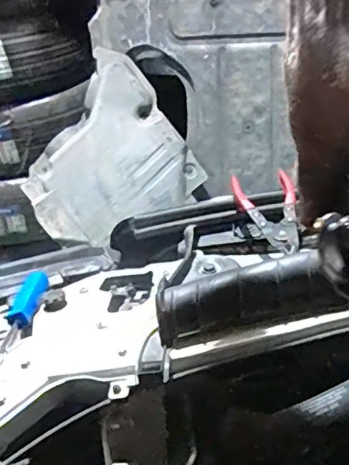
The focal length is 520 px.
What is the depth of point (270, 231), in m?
0.633
